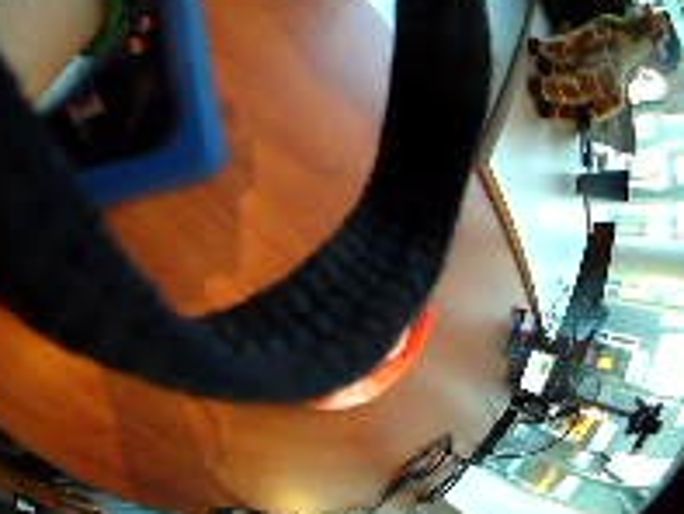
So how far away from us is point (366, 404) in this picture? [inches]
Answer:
Around 12.1 inches.
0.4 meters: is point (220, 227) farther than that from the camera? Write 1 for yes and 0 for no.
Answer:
0
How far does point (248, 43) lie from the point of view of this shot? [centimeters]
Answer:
14.8 centimeters from the camera.
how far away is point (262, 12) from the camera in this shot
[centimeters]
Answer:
It's about 14.4 centimeters away.
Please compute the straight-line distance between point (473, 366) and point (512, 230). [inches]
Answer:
Looks like 9.1 inches.
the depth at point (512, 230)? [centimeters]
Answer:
Maybe 39.3 centimeters.
